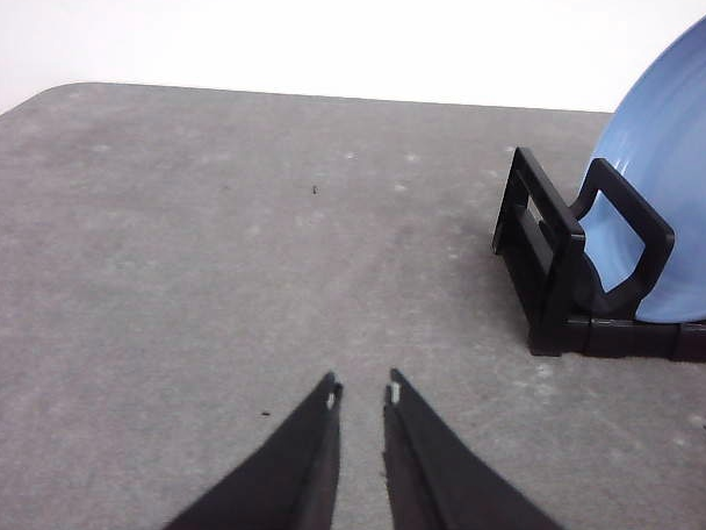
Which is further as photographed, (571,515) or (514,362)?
(514,362)

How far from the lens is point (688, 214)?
1.066 ft

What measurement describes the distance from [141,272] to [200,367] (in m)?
0.10

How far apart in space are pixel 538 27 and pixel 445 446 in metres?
0.68

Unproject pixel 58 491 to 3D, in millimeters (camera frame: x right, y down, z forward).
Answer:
(-121, 93, 220)

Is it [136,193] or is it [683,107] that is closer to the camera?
[683,107]

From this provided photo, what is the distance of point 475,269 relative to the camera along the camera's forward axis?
374mm

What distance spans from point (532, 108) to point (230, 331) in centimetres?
56.3

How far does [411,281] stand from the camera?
14.05 inches

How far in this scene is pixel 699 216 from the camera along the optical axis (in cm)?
31.6

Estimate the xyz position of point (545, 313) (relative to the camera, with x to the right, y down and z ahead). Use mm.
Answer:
(107, 27, 291)

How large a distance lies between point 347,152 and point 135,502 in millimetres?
398

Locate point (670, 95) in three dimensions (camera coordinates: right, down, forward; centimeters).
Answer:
(21.6, -11.5, 35.6)

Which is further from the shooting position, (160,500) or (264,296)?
(264,296)

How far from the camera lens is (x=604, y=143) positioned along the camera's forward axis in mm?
380

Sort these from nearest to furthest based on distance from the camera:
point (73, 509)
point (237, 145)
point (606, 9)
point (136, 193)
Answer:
point (73, 509)
point (136, 193)
point (237, 145)
point (606, 9)

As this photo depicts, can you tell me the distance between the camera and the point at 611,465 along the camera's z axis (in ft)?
0.79

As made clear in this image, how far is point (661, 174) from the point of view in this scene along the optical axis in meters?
0.35

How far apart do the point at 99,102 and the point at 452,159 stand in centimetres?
42.2

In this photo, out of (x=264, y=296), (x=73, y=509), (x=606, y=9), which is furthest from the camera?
(x=606, y=9)

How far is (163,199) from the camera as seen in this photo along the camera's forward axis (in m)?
0.44

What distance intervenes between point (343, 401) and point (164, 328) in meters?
0.12

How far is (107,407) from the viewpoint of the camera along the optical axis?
25.7 centimetres
